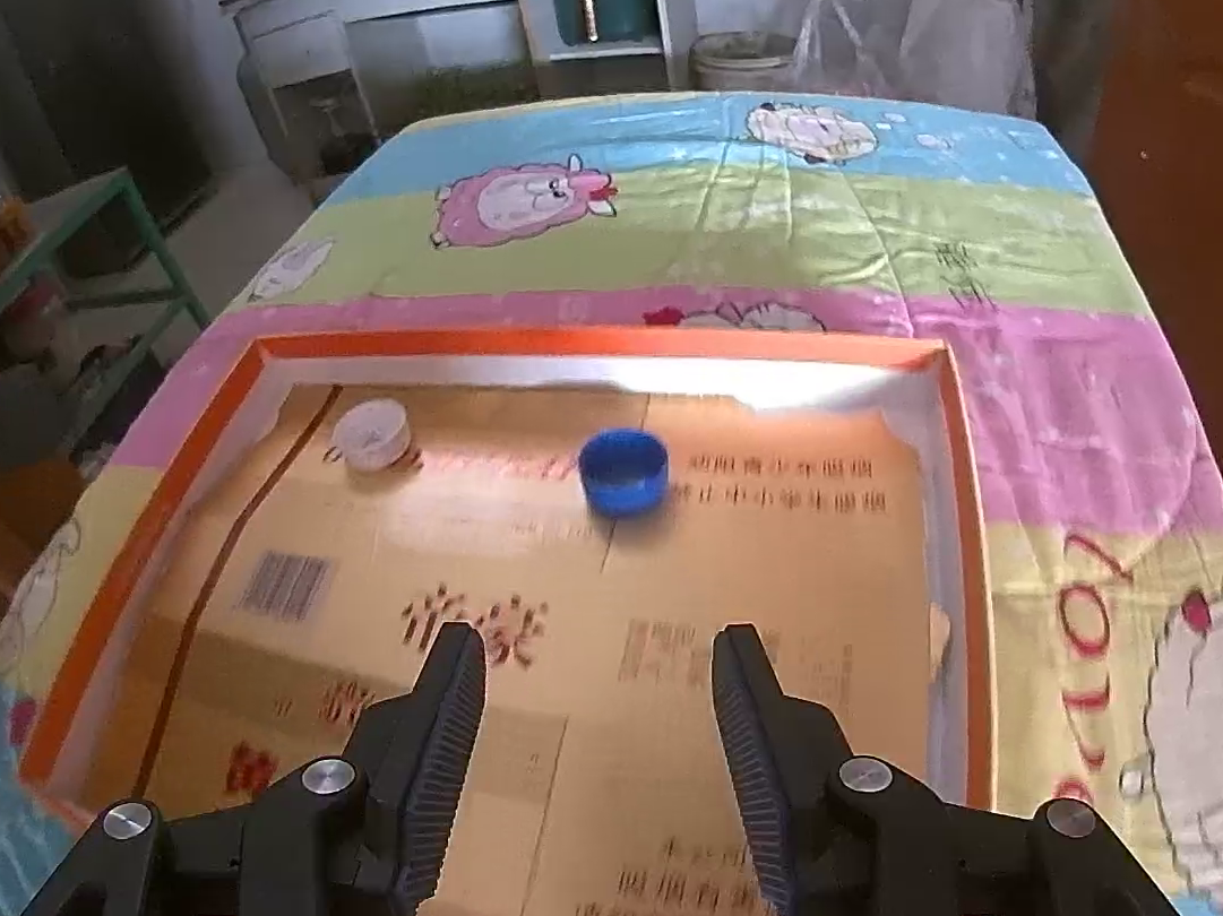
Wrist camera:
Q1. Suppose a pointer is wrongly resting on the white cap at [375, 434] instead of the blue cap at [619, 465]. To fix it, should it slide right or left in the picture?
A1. right

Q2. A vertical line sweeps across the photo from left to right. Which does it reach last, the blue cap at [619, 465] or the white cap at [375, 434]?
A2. the blue cap

